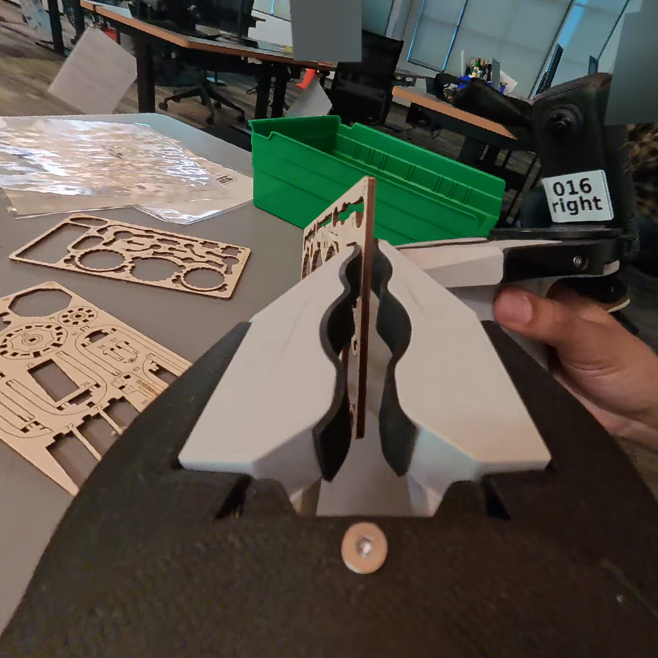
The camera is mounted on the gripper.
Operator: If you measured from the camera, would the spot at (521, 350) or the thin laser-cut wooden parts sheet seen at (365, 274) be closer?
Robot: spot at (521, 350)
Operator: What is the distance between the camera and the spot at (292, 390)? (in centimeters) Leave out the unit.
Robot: 8
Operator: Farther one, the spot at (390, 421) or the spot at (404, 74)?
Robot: spot at (404, 74)
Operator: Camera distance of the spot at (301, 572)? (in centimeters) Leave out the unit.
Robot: 5
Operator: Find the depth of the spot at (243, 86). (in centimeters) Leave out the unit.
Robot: 453
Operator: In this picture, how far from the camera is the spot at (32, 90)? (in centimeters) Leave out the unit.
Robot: 281
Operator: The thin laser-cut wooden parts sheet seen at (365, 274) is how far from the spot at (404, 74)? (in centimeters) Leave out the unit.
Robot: 486
